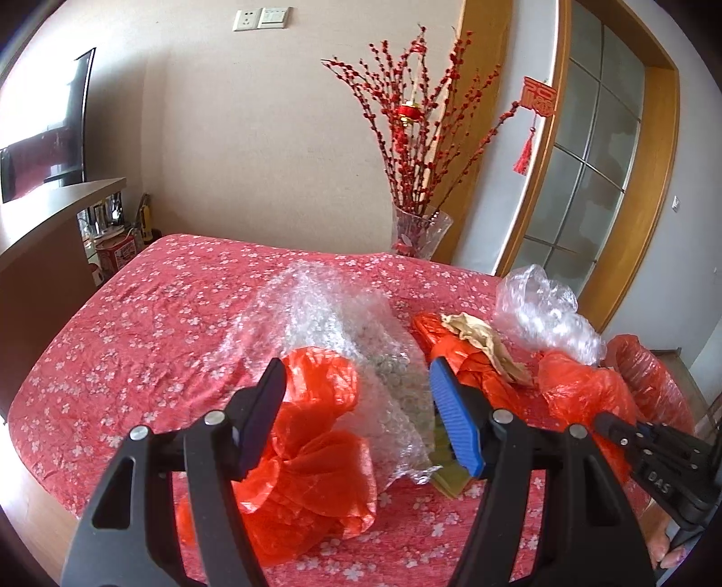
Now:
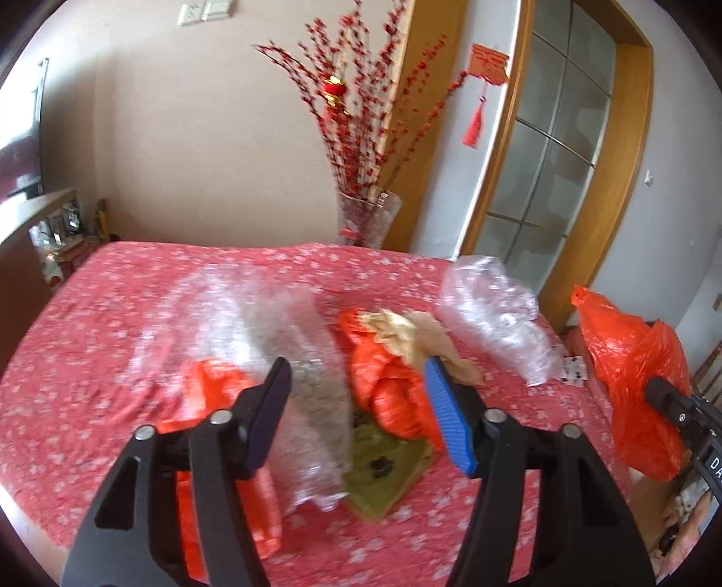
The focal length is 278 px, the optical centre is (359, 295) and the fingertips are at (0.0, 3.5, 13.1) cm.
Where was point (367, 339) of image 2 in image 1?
[443, 338]
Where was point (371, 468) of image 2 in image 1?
[450, 450]
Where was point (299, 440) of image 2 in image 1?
[394, 422]
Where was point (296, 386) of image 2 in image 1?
[386, 376]
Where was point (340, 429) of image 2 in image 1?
[425, 415]
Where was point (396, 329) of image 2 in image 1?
[474, 329]
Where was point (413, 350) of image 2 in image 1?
[492, 346]
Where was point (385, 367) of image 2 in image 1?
[464, 361]
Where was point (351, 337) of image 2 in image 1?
[428, 337]
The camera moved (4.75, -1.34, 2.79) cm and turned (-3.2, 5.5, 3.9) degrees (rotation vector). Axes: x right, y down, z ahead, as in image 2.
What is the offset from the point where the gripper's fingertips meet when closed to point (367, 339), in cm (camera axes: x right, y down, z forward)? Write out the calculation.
Same point in image 1: (443, 338)
Lens distortion: too large to triangulate
Estimated depth: about 21.7 cm
Right of the camera = (x - centre x) * depth / focal length = (367 - 359) * 21.7 / 278 = 0.6 cm
Down from the camera = (y - centre y) * depth / focal length = (339 - 295) * 21.7 / 278 = 3.4 cm
From the fingertips = (right, down, depth) - fingertips = (0.6, 3.4, 21.7) - (0.0, 3.5, 13.1) = (0.6, -0.1, 8.6) cm
If I closed now, would that point be between the fingertips? no
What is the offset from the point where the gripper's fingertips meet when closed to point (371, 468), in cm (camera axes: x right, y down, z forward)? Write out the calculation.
Same point in image 1: (450, 450)
Lens distortion: too large to triangulate
Estimated depth: about 15.4 cm
Right of the camera: about 0.8 cm
Down from the camera: about 11.2 cm
From the fingertips = (right, down, depth) - fingertips = (0.8, 11.2, 15.4) - (0.0, 3.5, 13.1) = (0.8, 7.7, 2.3) cm
If I closed now, would that point be between the fingertips? no
